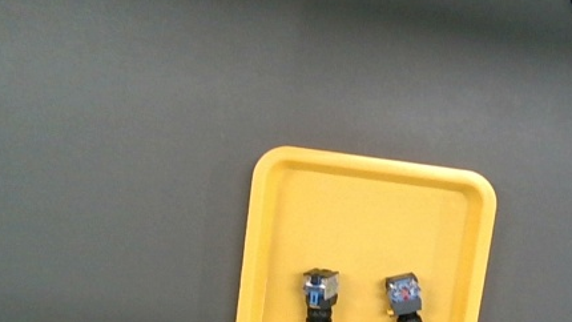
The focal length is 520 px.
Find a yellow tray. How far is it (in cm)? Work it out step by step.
Pixel: (370, 220)
Endpoints: (241, 289), (477, 320)
Apparent size = sqrt((477 - 241)^2 + (320 - 289)^2) = 238 px
True size: about 26.3 cm
Distance = focal length * true size / apparent size = 520 * 26.3 / 238 = 57.5 cm
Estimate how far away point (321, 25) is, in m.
0.562
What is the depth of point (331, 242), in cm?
58.7
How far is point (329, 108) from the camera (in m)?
0.572
